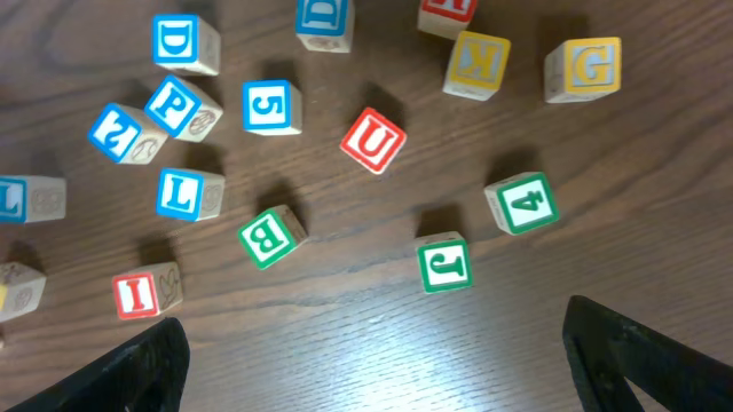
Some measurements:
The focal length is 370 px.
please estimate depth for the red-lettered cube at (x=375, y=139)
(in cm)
22.5 centimetres.
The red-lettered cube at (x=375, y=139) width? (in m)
0.031 metres.
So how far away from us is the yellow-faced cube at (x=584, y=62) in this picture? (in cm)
21.0 centimetres.
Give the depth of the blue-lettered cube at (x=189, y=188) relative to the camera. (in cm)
23.9 centimetres.
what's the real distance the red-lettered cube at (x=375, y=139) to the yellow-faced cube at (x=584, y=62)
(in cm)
12.7 centimetres.
